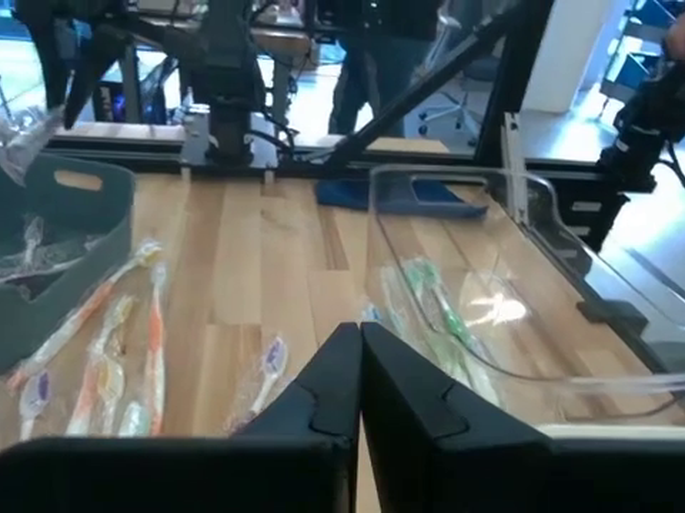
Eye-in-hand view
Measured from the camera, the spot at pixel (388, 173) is 42 cm away.
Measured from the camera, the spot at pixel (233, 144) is 59 cm away.
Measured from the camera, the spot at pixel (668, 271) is 222 cm away.
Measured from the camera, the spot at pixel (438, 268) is 48 cm away.
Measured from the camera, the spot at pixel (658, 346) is 41 cm away.
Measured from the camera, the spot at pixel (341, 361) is 8 cm away.
